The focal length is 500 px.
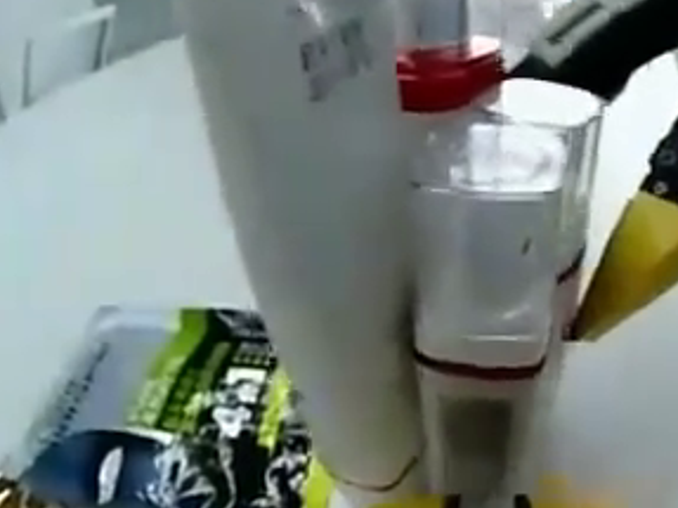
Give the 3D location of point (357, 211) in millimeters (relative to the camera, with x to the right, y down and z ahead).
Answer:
(3, -7, 88)

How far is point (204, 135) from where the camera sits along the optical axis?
476 mm

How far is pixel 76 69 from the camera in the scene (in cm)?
112.3

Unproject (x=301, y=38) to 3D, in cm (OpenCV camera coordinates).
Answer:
(-0.7, -3.1, 6.7)

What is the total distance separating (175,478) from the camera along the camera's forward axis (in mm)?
174

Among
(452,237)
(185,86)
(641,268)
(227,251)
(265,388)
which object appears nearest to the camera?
(452,237)

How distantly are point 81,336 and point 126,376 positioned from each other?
2.18 inches

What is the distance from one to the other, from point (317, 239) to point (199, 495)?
0.431 ft

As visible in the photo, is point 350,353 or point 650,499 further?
point 650,499

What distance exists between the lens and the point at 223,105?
0.07 metres

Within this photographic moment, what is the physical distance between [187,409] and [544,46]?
20.4 cm

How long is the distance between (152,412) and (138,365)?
34 millimetres

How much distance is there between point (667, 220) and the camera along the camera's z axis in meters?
0.11

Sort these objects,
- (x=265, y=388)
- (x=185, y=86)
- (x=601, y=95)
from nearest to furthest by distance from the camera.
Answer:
(x=601, y=95) → (x=265, y=388) → (x=185, y=86)

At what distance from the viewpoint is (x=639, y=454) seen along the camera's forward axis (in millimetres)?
146

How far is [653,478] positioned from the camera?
13.7 centimetres

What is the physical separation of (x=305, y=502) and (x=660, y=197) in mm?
150

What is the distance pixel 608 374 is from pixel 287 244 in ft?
0.52

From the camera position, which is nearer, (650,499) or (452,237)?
(452,237)

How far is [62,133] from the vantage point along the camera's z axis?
2.047ft

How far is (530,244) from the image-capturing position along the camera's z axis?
84 mm

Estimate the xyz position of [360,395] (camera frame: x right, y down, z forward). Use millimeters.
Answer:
(4, 31, 109)

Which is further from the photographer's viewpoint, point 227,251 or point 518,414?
point 227,251
